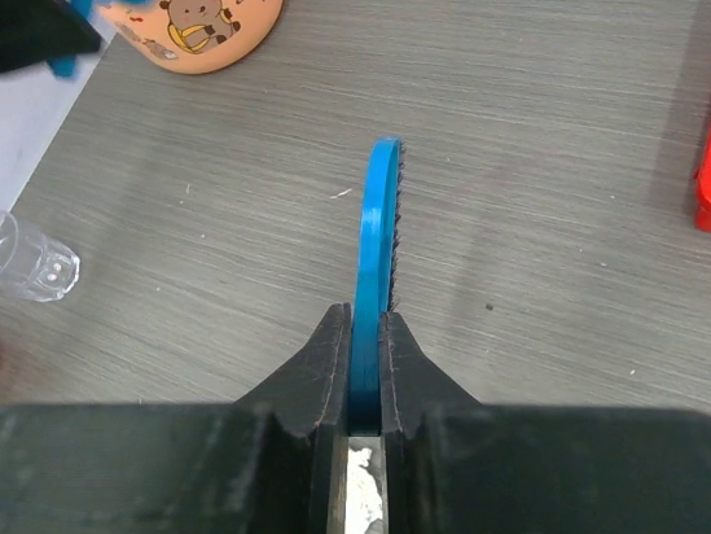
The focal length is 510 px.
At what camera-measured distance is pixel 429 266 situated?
18.27 inches

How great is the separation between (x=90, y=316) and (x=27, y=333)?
8.3 cm

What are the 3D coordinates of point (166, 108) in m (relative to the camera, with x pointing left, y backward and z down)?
(0.234, -0.631, -0.196)

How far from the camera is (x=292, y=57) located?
1.959ft

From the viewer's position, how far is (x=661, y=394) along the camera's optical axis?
0.376 meters

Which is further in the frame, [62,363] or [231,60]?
[231,60]

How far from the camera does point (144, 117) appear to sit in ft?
2.091

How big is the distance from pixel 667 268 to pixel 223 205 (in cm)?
43.3

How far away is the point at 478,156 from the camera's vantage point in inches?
19.09

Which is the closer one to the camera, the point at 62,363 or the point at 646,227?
the point at 646,227

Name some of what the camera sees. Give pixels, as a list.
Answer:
- blue brush [376,233]

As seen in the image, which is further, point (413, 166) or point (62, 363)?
point (62, 363)

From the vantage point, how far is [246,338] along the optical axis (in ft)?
1.629

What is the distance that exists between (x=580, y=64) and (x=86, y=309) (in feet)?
1.899

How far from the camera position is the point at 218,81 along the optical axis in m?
0.619

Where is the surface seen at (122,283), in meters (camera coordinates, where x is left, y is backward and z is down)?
(0.255, -0.564, 0.018)

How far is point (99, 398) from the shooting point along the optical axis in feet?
1.721

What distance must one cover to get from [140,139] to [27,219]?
0.573ft
